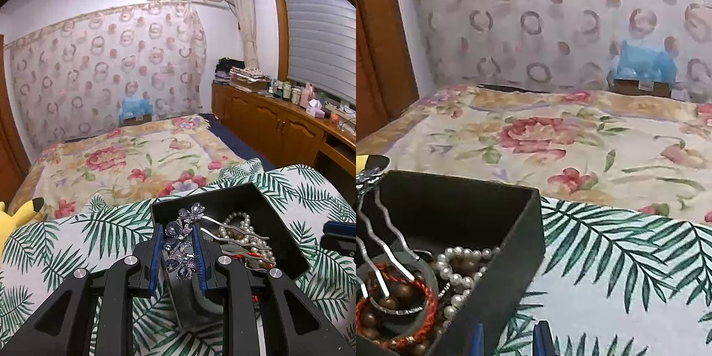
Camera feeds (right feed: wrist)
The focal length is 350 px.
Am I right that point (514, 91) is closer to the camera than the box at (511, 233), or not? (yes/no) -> No
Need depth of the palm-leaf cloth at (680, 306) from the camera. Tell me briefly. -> The palm-leaf cloth at (680, 306) lies at roughly 19.3 cm from the camera.
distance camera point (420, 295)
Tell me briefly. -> Point (420, 295) is at a depth of 18.9 cm.
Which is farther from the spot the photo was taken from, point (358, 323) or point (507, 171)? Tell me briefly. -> Between point (358, 323) and point (507, 171), the more distant from the lens is point (507, 171).
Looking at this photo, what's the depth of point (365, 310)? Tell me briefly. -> The distance between the lens and point (365, 310) is 18.3 cm.
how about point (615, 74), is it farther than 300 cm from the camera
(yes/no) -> No
